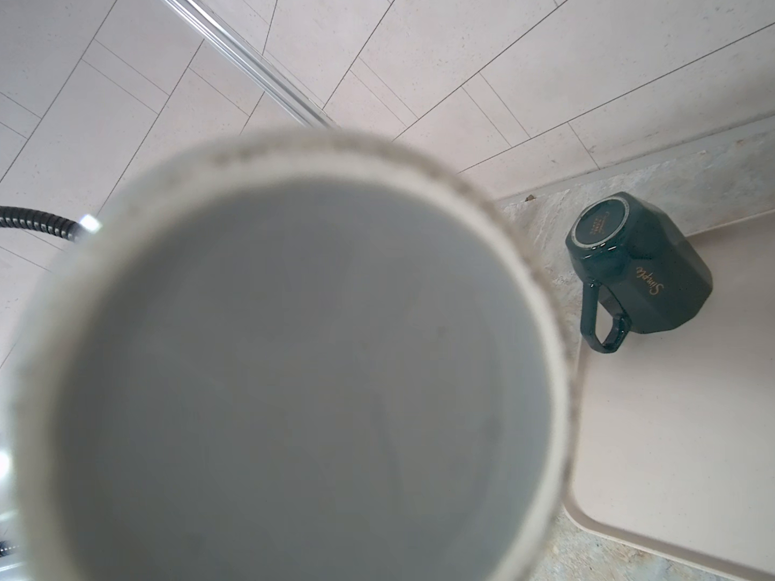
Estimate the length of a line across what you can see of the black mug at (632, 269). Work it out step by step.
True size: about 13.2 cm
Edge pixels: (605, 198), (657, 332)
Size in the image = sqrt((657 - 605)^2 + (332 - 198)^2) = 144 px
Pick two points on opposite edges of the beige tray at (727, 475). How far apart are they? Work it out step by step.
True size: about 28.0 cm
Edge pixels: (742, 221), (742, 579)
Size in the image = 579 - 221 = 358 px
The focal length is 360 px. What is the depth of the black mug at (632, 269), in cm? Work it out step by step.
Depth = focal length * true size / size in the image = 360 * 13.2 / 144 = 33.0 cm
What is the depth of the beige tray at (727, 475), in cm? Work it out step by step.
Depth = focal length * true size / size in the image = 360 * 28.0 / 358 = 28.2 cm
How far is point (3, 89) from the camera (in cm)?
56.5
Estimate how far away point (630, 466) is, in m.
0.316
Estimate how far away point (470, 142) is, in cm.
59.5
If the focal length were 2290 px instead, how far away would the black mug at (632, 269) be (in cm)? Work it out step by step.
Depth = focal length * true size / size in the image = 2290 * 13.2 / 144 = 209.9 cm
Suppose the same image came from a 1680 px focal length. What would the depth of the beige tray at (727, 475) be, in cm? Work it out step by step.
Depth = focal length * true size / size in the image = 1680 * 28.0 / 358 = 131.4 cm
